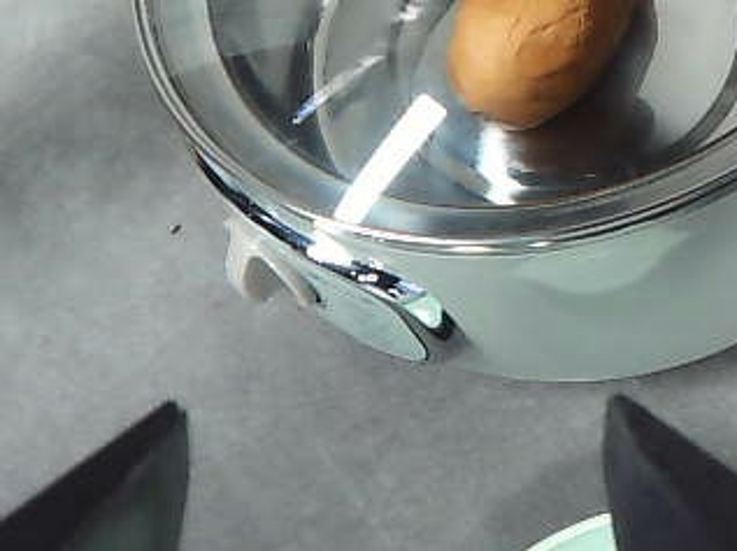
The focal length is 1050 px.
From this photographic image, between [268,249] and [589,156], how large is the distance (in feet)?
0.411

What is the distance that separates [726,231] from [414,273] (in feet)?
0.264

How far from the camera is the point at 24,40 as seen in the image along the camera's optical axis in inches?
20.69

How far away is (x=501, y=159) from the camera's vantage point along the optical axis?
14.78 inches

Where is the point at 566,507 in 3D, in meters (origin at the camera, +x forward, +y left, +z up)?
(0.365, -0.067, -0.079)

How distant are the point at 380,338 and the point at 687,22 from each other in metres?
0.162

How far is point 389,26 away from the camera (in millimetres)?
407

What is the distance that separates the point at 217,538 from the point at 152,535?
29.7 centimetres

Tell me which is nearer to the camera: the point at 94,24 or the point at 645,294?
the point at 645,294

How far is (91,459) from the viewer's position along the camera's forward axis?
111 mm

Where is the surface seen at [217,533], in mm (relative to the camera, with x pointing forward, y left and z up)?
(402, 56, -95)

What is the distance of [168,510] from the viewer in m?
0.121

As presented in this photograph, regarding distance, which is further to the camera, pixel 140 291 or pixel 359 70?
pixel 140 291

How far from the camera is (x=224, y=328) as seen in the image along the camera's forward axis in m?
0.431

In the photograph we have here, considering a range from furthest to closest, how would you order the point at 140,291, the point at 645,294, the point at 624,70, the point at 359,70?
the point at 140,291 → the point at 359,70 → the point at 624,70 → the point at 645,294

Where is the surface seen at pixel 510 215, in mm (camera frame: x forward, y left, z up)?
(263, -36, 15)

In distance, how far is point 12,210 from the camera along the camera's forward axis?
1.603ft

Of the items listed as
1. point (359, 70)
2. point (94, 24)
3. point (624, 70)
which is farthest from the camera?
point (94, 24)

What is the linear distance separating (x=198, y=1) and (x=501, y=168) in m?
0.122

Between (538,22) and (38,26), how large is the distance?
0.305m

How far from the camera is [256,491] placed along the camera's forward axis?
0.402 meters

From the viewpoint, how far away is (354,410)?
1.315 ft
